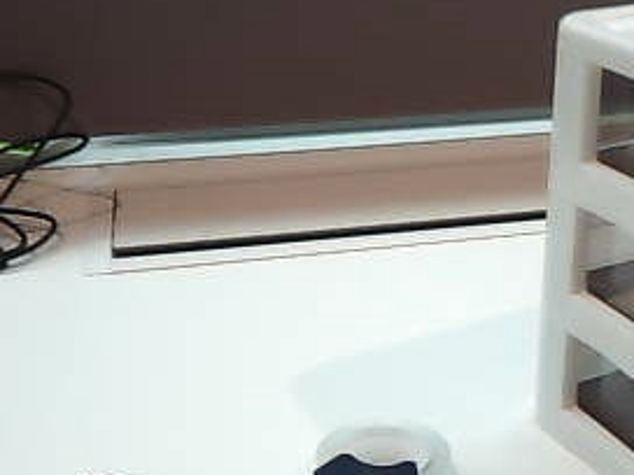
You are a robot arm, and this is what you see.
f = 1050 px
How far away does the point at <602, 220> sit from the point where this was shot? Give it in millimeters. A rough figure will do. 353
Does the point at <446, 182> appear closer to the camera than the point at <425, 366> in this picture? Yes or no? No.
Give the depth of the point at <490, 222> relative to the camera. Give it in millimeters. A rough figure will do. 585
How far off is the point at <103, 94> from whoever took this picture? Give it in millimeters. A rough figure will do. 649
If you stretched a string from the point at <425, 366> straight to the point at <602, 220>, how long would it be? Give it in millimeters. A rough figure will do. 126
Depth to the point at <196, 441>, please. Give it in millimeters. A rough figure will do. 411
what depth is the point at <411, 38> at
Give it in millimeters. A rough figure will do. 655
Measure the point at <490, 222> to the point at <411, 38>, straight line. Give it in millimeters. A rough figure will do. 138
